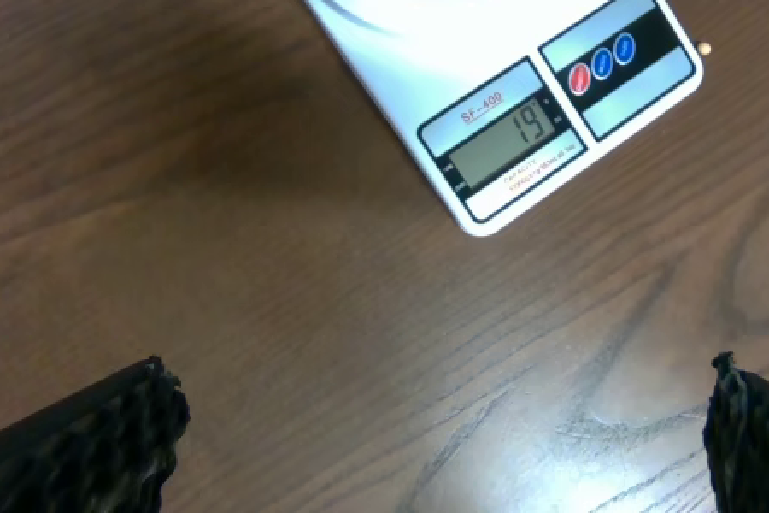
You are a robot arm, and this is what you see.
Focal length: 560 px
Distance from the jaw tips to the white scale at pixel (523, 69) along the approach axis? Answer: The white scale: 0.201 meters.
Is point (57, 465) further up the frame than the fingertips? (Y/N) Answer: N.
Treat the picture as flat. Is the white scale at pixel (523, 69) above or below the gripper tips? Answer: The white scale at pixel (523, 69) appears above the gripper tips in the picture.
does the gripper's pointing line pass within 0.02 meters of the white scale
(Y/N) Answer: N.
